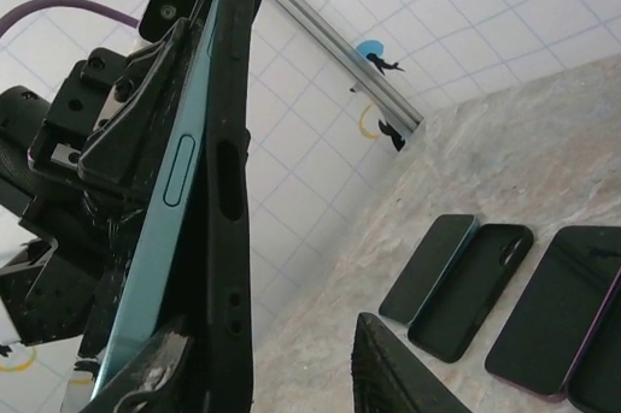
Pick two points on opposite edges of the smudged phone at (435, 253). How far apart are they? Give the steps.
Physical size ≈ 14.5 cm
Edges: (390, 320), (463, 214)
Apparent size = √((463 - 390)² + (320 - 214)²) = 129 px
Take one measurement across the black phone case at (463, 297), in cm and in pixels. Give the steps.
Physical size ≈ 15.0 cm
Edges: (429, 352), (510, 224)
Apparent size = √((510 - 429)² + (352 - 224)²) = 151 px
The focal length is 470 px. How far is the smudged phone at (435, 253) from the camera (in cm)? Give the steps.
Distance = focal length × physical size / apparent size = 470 × 14.5 / 129 = 52.8 cm
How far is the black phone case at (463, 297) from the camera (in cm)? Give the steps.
Distance = focal length × physical size / apparent size = 470 × 15.0 / 151 = 46.7 cm
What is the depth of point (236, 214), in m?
0.10
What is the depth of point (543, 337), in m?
0.35
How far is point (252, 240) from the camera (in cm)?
84.9
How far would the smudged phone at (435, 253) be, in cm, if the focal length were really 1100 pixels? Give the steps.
Distance = focal length × physical size / apparent size = 1100 × 14.5 / 129 = 123.6 cm
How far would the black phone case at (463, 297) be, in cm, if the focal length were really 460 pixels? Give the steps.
Distance = focal length × physical size / apparent size = 460 × 15.0 / 151 = 45.7 cm
